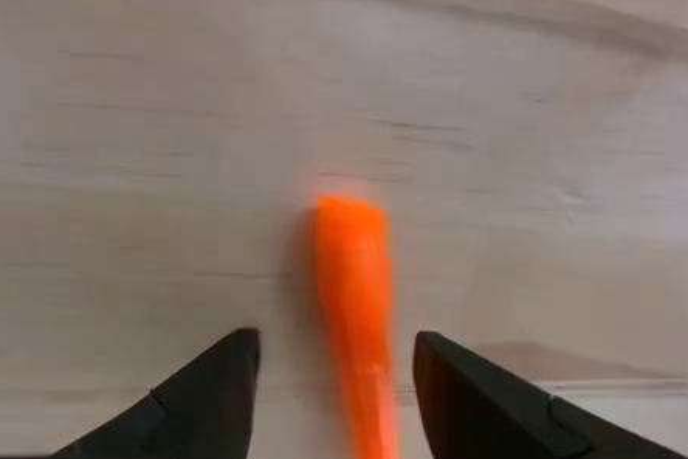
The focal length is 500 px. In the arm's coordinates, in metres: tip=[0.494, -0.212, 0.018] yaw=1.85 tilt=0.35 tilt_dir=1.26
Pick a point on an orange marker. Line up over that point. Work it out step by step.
Orange marker: pixel (360, 335)
Where the gripper would land: (342, 357)
Offset right in the picture ~ 0.002 m
Offset up in the picture ~ 0.008 m
Picture right, in the arm's axes = (cos(yaw), sin(yaw)) = (cos(1.85), sin(1.85)) = (-0.276, 0.961)
Picture up, in the arm's axes = (-sin(yaw), cos(yaw)) = (-0.961, -0.276)
Move = offset right * picture right + offset up * picture up = 0.002 * (-0.276, 0.961) + 0.008 * (-0.961, -0.276) = (-0.008, 0.000) m
New position = tip + move = (0.494, -0.212) + (-0.008, 0.000) = (0.486, -0.212) m
Distance to move = sqrt((-0.008)**2 + 0.000**2) = 0.008 m
Lined up already (within 0.02 m)? 0.008 < 0.02, so yes
